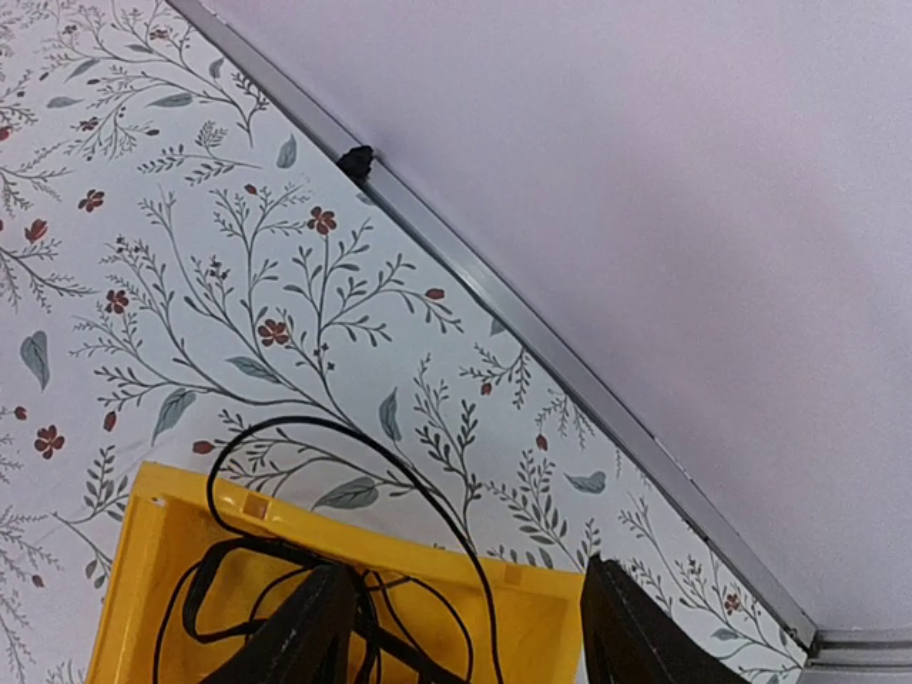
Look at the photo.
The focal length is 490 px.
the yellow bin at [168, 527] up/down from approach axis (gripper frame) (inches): down: 1.6
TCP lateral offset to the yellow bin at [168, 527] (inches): left: 4.3
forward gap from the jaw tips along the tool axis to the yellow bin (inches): 1.7
